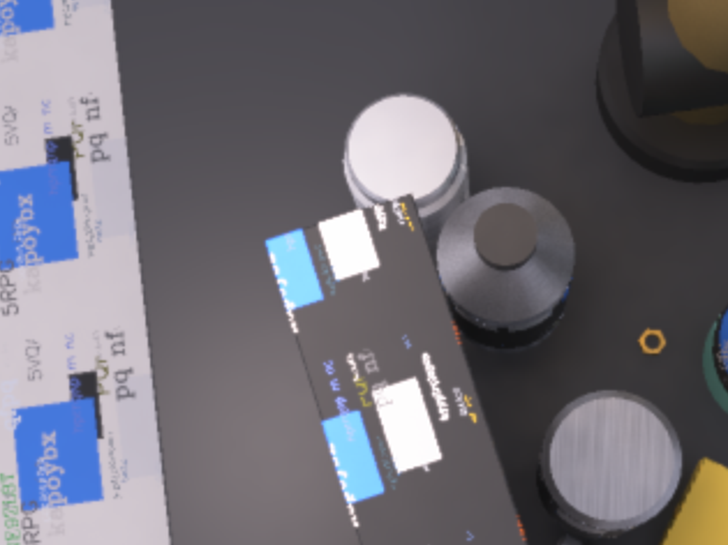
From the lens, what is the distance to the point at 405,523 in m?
0.550

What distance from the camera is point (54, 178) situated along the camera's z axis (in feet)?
5.103

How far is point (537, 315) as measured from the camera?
0.763 metres

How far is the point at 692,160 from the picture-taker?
2.737ft

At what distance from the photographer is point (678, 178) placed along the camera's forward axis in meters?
0.860

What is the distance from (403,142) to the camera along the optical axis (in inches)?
29.59
